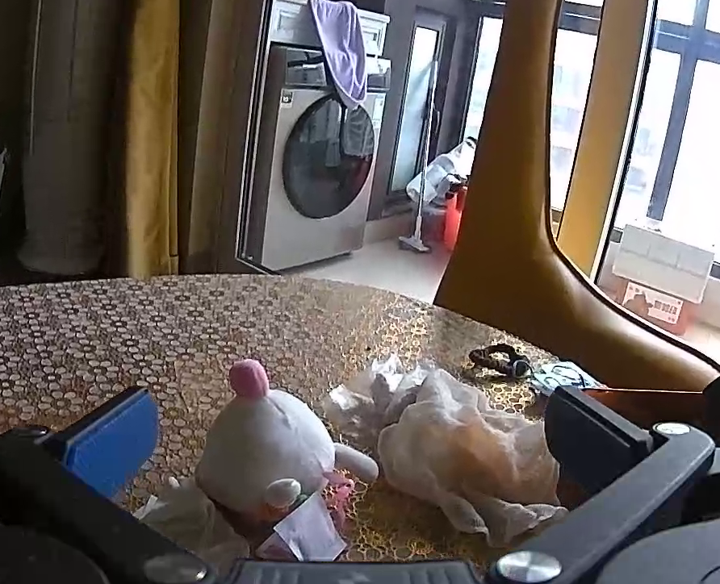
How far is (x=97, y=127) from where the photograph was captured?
1.621 m

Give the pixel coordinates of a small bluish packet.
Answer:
(565, 377)

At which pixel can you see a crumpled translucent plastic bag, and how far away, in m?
[464, 448], 0.462 m

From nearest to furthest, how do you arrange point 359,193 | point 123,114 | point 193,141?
point 123,114 → point 193,141 → point 359,193

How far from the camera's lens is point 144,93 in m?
1.557

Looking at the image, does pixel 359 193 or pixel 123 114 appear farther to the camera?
pixel 359 193

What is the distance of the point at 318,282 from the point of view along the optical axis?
0.840 meters

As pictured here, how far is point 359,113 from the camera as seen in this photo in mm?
2163

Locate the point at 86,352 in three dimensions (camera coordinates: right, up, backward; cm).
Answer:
(-28.0, -6.6, -57.7)

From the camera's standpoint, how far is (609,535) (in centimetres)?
6.6

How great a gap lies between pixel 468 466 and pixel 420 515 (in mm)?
53

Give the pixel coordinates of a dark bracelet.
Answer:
(500, 360)

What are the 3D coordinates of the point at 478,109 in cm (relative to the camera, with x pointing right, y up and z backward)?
(58.7, 89.6, -285.0)

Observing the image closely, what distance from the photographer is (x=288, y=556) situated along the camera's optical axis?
0.364 m

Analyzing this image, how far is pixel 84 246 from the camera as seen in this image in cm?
176.0

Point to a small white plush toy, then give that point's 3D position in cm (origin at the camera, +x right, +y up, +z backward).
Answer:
(270, 448), at (-5.8, -10.4, -38.8)

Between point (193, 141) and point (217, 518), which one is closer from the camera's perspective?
point (217, 518)

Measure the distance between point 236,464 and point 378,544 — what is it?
11.9 centimetres

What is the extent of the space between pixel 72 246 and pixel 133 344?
1333mm

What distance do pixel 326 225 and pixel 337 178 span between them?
18.0cm

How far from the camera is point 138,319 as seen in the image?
0.656 m
